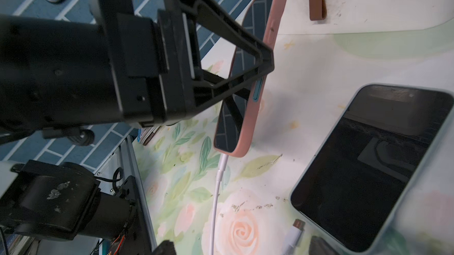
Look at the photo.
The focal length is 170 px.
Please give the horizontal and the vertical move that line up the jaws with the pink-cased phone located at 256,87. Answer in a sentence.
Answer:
Correction is 0.6 in to the right and 2.5 in up.
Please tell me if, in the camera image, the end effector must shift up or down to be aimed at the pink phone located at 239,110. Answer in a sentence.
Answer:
The gripper should go up.
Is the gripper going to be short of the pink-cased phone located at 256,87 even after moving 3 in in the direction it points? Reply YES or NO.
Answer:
YES
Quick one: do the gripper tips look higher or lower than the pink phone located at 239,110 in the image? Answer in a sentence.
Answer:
In the image, the gripper tips appear lower than the pink phone located at 239,110.
